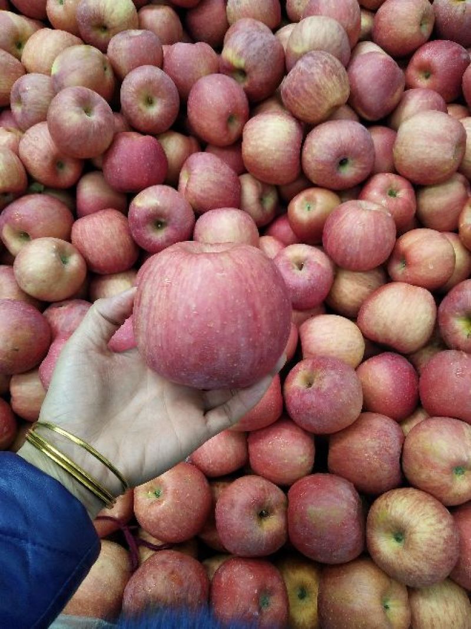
- real distance the gold bangle bracelet located at (85,447) to the red apple located at (219,309) (cm): 11
- longest side of the gold bangle bracelet located at (85,447) (cm): 6
- the red apple located at (219,309) - width (cm): 9
